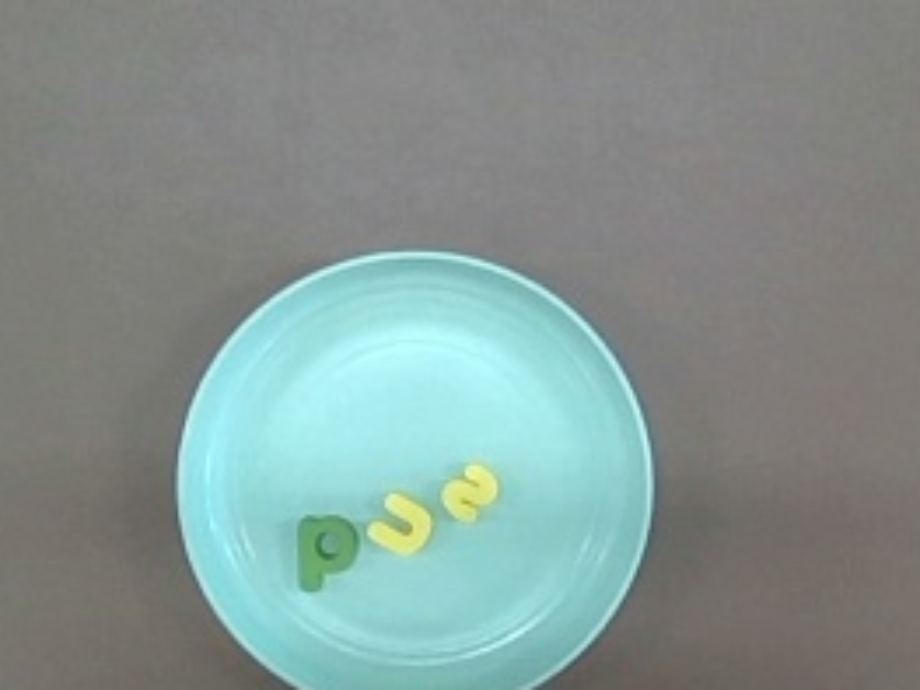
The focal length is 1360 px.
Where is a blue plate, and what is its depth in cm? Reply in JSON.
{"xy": [414, 457], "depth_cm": 58.9}
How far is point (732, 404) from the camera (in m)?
0.60
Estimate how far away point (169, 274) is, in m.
0.57
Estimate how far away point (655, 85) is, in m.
0.58
